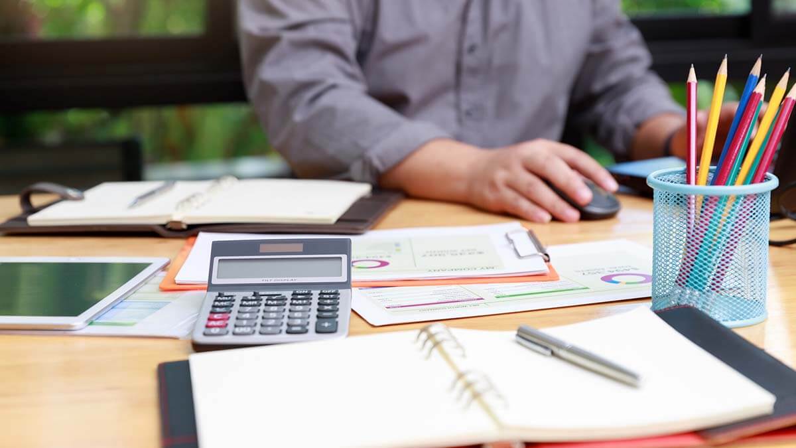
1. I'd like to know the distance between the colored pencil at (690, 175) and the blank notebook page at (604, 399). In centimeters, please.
Best guess: 20.9cm.
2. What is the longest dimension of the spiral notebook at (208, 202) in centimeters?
close to 31.9cm
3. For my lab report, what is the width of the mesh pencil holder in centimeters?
Looks like 7.9cm.
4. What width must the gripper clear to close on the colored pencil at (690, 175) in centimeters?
Something like 0.6cm.
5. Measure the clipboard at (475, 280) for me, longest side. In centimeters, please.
Around 30.0cm long.
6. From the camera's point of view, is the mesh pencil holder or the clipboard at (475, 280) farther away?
That's the clipboard.
